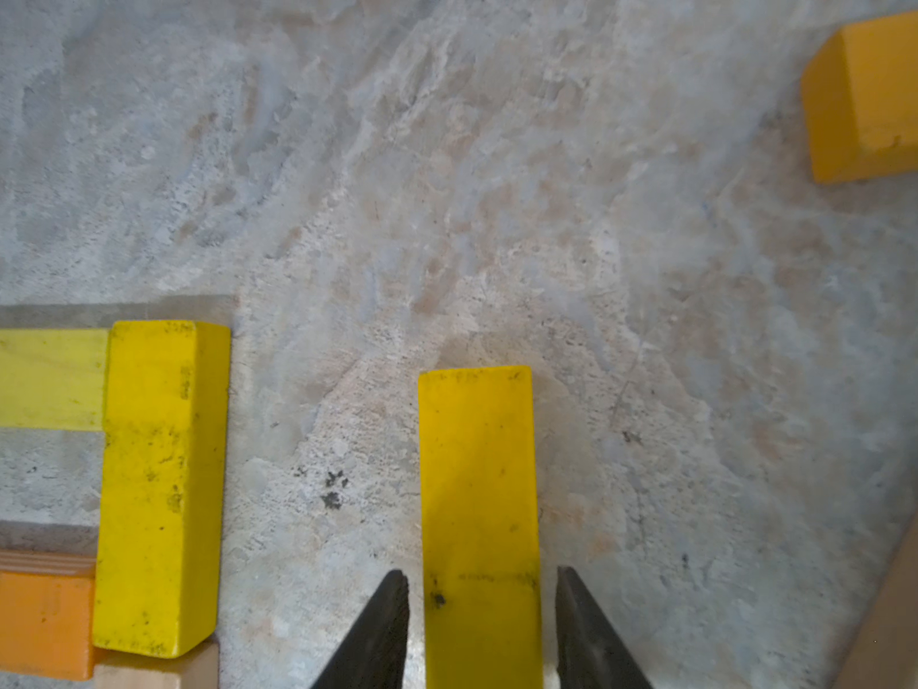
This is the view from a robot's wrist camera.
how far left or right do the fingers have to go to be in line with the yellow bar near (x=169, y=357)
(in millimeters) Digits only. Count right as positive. -93
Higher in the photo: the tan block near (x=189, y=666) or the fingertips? the fingertips
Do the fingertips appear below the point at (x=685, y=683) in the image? no
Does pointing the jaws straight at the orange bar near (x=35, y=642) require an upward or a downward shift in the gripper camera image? down
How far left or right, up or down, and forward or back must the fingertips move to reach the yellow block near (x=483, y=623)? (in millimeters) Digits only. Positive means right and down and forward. (+1, +6, -5)
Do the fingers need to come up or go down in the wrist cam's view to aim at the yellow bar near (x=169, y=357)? up
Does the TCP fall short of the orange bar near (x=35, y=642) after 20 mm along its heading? no
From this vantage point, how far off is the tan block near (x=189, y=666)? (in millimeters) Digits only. 114
